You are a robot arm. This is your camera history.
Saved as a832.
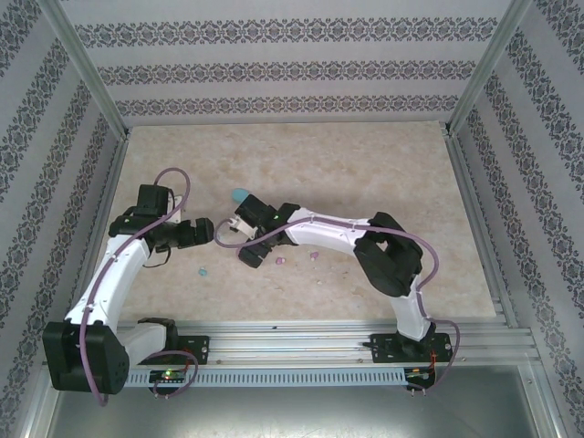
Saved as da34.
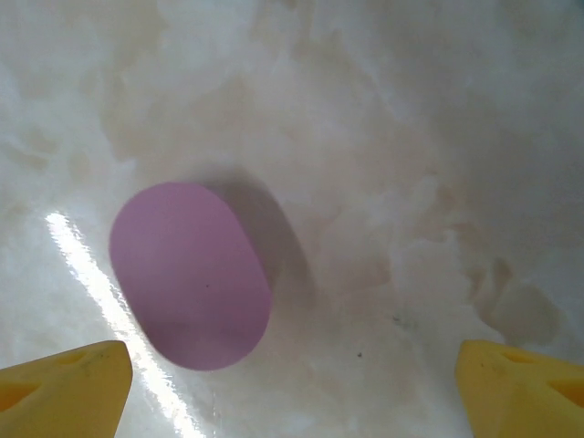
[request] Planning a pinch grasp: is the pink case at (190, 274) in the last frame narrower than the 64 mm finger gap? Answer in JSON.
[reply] {"answer": true}
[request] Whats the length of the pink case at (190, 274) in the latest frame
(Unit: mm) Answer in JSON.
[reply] {"answer_mm": 59}
